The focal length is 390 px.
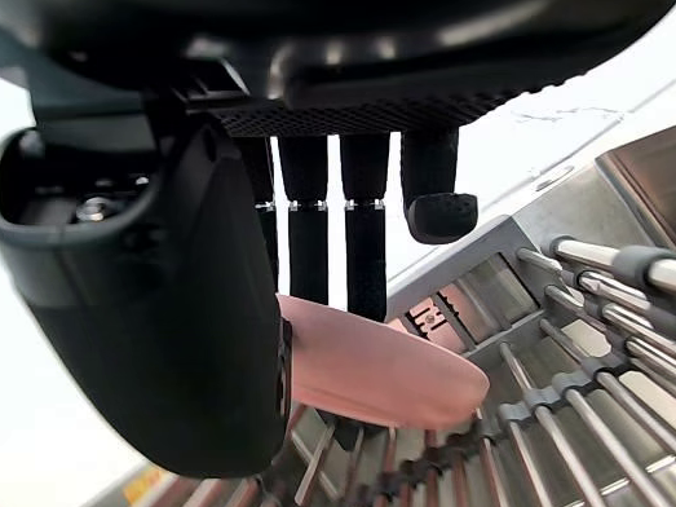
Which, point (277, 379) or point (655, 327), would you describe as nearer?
point (277, 379)

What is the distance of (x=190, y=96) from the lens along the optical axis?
0.060 m

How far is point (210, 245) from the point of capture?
0.181 ft

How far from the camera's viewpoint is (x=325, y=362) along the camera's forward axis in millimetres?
117

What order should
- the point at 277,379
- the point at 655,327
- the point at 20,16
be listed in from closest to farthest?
the point at 20,16 → the point at 277,379 → the point at 655,327

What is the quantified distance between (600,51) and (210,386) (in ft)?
0.249

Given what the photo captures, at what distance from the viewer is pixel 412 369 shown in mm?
125

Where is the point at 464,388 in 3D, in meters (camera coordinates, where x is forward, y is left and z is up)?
(0.128, -0.041, -0.044)

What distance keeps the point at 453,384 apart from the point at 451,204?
0.058 metres

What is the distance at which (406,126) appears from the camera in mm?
86

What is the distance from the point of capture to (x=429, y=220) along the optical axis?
121 mm

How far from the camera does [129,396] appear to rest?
0.188 feet

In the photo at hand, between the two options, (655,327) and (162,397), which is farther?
(655,327)

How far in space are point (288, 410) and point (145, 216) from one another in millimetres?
62

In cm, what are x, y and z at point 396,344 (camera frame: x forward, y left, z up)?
(12.4, -1.8, -2.9)

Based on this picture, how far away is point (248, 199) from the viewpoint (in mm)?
67

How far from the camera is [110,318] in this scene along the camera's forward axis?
49 millimetres

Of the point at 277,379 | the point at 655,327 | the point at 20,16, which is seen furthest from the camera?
the point at 655,327

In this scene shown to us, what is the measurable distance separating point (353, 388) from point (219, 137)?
0.086 m

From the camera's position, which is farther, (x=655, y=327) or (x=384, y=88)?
(x=655, y=327)

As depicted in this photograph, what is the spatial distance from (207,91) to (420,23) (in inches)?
1.31

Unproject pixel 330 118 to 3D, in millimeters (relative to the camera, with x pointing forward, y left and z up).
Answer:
(82, 2, 29)

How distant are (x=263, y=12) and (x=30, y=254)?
0.128 ft
